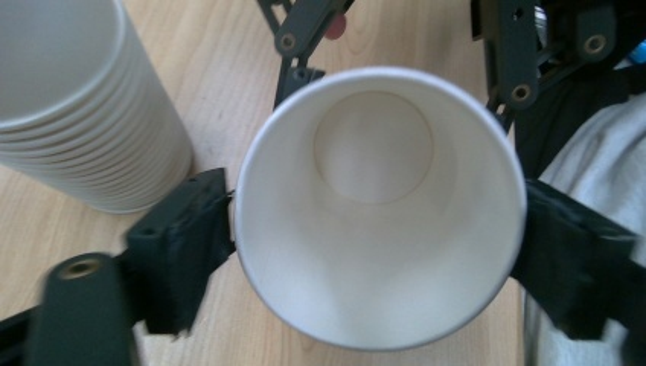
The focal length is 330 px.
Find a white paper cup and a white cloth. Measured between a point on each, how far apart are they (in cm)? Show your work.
White paper cup: pixel (380, 192), depth ≈ 14.4 cm
White cloth: pixel (594, 171), depth ≈ 21.2 cm
Gap across the image ≈ 15.2 cm
Depth gap = 21.2 - 14.4 = 6.8 cm
Distance = √(gap across the image² + depth gap²) = √(15.2² + 6.8²) = 16.7 cm
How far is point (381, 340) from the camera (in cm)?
9.3
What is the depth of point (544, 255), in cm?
7.4
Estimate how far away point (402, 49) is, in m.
0.254
